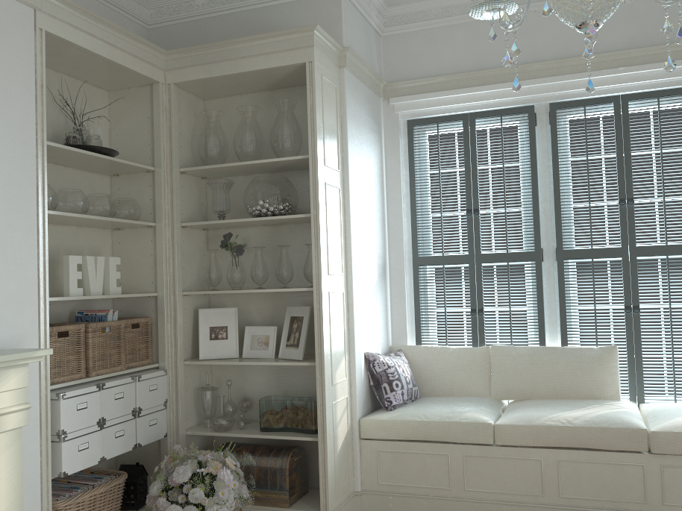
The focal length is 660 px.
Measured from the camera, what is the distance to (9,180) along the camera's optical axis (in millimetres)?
2847

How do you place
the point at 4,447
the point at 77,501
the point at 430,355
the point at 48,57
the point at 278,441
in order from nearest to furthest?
1. the point at 4,447
2. the point at 77,501
3. the point at 48,57
4. the point at 278,441
5. the point at 430,355

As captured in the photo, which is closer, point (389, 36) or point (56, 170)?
point (56, 170)

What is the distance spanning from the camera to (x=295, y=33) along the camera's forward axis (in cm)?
364

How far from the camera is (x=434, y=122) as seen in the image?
4.56 metres

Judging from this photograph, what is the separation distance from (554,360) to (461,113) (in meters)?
1.77

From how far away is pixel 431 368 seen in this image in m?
4.40

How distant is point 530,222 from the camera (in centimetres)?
432

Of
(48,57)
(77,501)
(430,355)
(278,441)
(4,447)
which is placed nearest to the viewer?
(4,447)

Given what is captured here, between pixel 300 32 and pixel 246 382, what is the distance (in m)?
2.11

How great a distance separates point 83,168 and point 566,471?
123 inches

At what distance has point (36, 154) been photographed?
300 cm

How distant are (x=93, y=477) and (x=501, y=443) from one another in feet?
7.12

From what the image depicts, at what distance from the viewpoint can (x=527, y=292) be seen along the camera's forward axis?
4419 millimetres

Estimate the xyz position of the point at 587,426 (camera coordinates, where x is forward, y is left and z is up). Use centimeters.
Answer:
(348, -130, -90)

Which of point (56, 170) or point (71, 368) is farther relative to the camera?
point (56, 170)

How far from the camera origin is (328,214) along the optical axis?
3.71 metres

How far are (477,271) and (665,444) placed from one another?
1.57m

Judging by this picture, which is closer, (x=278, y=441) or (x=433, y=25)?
(x=278, y=441)

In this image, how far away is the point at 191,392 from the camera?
400 centimetres

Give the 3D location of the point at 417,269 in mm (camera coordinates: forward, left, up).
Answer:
(4577, -530, -98)

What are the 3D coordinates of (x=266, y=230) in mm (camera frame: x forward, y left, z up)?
(4108, 465, 157)

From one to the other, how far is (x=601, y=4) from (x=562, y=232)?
2967mm
